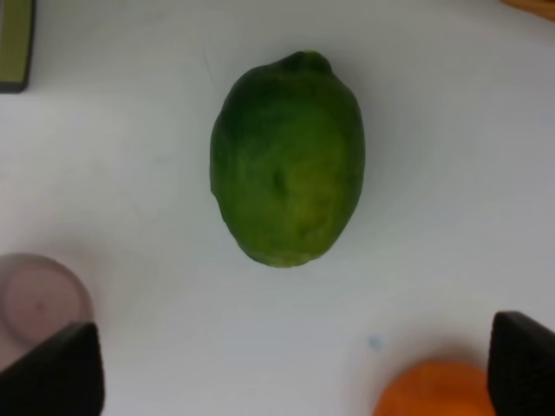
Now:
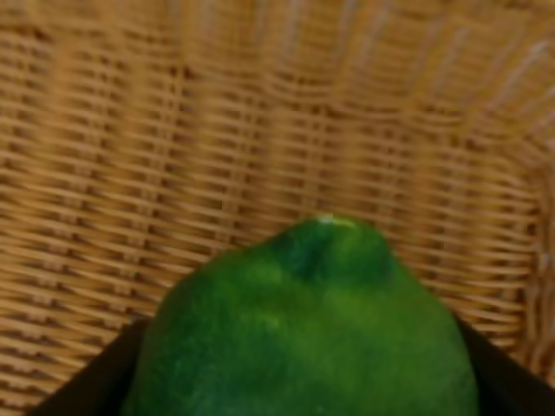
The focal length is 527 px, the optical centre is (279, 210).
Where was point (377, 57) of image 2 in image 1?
out of view
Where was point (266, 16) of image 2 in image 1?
out of view
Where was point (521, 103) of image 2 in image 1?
out of view
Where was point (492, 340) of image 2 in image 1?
on the gripper
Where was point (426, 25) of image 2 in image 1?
out of view
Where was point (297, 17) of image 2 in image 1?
out of view
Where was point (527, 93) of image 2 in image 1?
out of view
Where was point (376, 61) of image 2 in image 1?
out of view
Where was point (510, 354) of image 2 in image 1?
on the gripper
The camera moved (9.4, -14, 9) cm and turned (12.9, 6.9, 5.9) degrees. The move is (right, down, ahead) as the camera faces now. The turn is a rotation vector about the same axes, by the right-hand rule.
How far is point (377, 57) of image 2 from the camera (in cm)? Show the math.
Match in image 1: out of view, so can't triangulate
Estimated depth ≈ 21.1 cm
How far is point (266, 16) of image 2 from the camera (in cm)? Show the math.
Match in image 1: out of view, so can't triangulate
Estimated depth ≈ 20.1 cm
